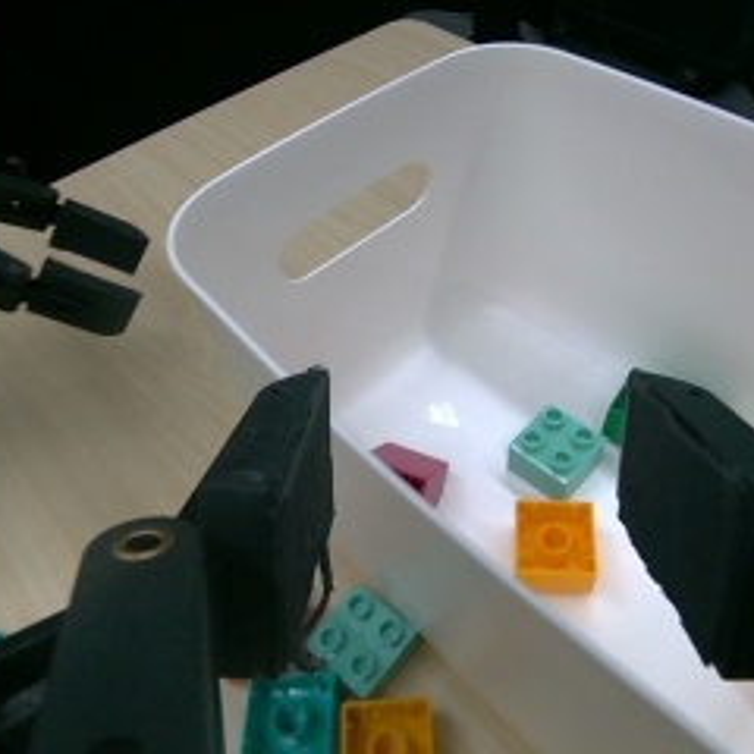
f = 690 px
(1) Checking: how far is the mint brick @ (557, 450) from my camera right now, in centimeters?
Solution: Somewhere near 30.0 centimeters.
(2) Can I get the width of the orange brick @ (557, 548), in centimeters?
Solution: Probably around 3.1 centimeters.
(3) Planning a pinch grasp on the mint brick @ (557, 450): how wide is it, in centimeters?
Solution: 3.4 centimeters
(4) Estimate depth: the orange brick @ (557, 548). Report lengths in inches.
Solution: Maybe 11.0 inches.
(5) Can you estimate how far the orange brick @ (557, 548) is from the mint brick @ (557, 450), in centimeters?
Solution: Somewhere around 4.3 centimeters.
